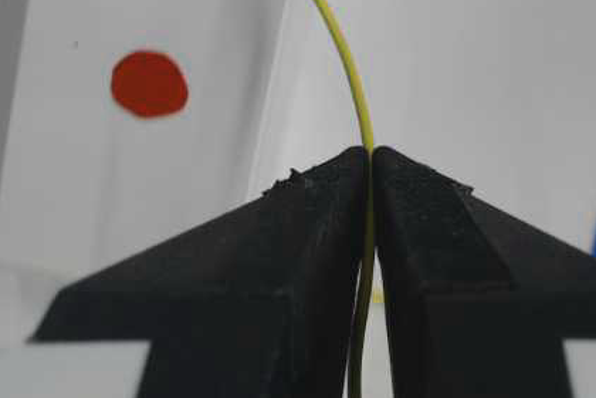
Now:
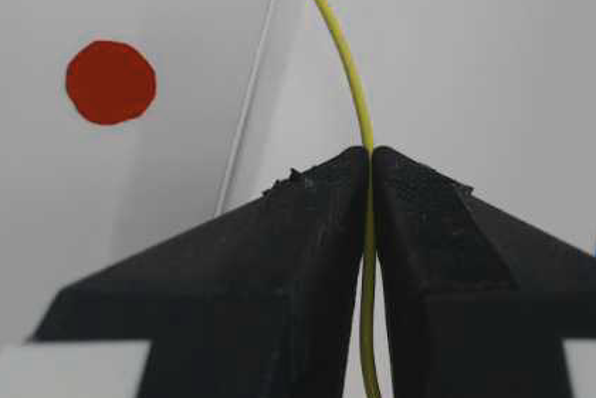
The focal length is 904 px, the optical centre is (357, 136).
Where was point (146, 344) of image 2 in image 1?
on the gripper
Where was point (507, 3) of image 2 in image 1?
out of view
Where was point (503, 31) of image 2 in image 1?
out of view
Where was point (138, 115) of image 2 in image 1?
out of view
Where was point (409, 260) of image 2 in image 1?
on the gripper
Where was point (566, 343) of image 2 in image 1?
on the gripper
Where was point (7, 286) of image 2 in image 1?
out of view
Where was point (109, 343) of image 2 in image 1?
on the gripper
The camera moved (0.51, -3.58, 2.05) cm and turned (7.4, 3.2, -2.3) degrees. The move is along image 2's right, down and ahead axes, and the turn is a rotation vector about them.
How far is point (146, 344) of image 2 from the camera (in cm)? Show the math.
Match in image 1: it moves with the camera, so can't triangulate
Depth ≈ 6.9 cm
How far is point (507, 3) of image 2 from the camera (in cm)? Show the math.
Match in image 1: out of view, so can't triangulate
Depth ≈ 19.9 cm
